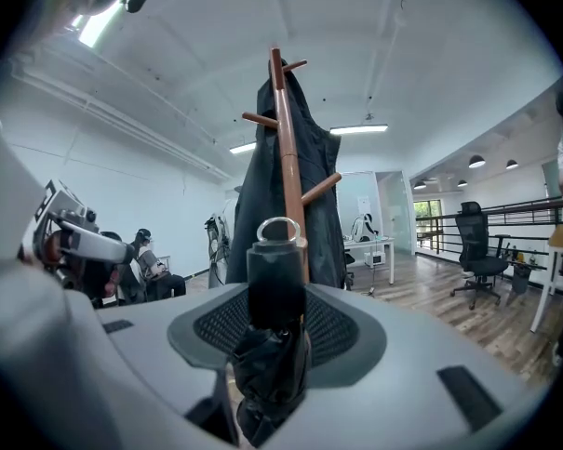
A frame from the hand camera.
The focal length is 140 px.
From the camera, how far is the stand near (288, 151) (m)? The camera is separated from the stand near (288, 151) by 0.247 m.
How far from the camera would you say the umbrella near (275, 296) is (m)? The photo places the umbrella near (275, 296) at a depth of 0.100 m.
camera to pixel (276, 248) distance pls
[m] Relative to the camera, pixel (276, 248) sits at a depth of 0.102 m.
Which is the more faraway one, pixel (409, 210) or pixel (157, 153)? Of pixel (409, 210) and pixel (157, 153), the more remote from the camera is pixel (409, 210).
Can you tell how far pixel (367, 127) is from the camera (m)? From the viewpoint of this photo, pixel (367, 127) is 2.224 m away.
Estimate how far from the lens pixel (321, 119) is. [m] The scene depth at pixel (321, 119) is 2.854 m.
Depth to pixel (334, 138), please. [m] The range from the camera to pixel (334, 138) is 0.312 m.
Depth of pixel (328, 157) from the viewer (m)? Looking through the camera, pixel (328, 157) is about 0.324 m away.
